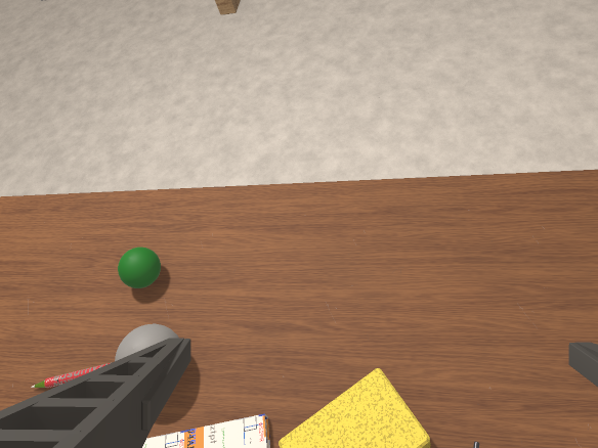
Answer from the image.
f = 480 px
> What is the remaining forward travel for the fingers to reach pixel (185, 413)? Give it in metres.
0.332 m
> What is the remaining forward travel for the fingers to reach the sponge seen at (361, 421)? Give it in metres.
0.257 m
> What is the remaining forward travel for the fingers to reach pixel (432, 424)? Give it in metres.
0.280 m
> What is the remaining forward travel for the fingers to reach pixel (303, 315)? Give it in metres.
0.372 m
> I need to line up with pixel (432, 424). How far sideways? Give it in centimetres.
9.0 cm to the right
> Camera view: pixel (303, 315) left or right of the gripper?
left
